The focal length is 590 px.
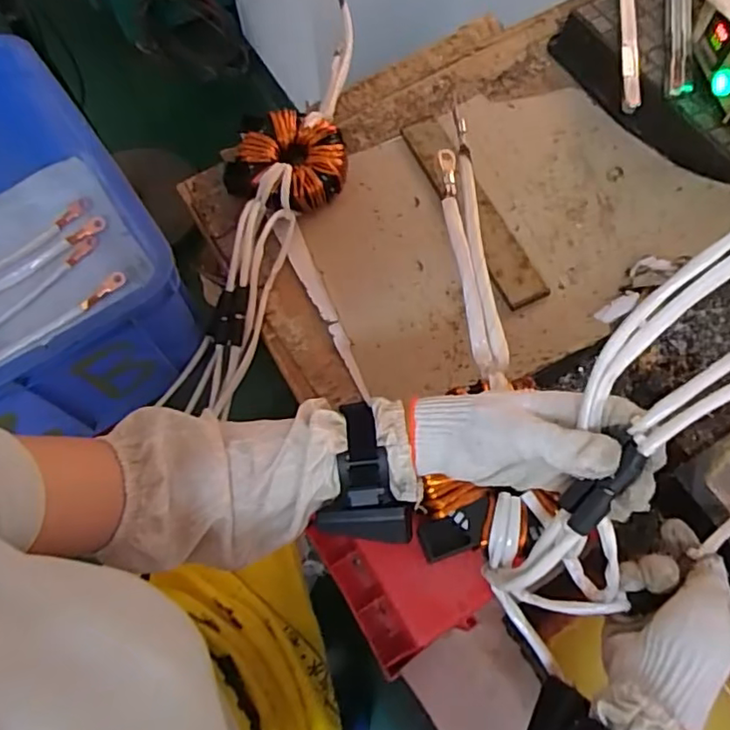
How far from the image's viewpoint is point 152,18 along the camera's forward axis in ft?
5.946

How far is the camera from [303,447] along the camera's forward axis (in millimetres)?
412

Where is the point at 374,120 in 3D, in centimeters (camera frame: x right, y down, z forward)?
(1.3, -34.0, 81.6)

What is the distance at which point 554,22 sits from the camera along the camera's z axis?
871 mm

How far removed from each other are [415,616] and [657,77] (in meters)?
0.722

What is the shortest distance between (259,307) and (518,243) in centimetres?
32.8

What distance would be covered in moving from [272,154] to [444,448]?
49.7cm

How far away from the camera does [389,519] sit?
1.416ft

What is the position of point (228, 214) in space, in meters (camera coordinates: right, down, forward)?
(-0.181, -0.200, 0.780)

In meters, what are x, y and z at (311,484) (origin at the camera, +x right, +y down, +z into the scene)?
(-0.037, 0.081, 0.401)

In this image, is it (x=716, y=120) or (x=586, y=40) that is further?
(x=586, y=40)

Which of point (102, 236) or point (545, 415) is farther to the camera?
point (102, 236)

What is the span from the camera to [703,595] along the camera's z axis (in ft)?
1.256

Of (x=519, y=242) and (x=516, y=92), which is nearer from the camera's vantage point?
(x=519, y=242)

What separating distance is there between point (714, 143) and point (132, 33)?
1.830m

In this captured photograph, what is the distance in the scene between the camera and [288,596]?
629mm

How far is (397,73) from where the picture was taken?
83.5 centimetres

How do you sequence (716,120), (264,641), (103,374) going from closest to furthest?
(264,641) < (103,374) < (716,120)

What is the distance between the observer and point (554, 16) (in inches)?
34.46

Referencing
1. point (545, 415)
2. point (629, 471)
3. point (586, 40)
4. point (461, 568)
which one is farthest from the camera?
point (586, 40)

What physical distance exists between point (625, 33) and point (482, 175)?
0.265m

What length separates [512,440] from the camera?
0.370m

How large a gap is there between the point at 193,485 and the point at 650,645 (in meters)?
0.311
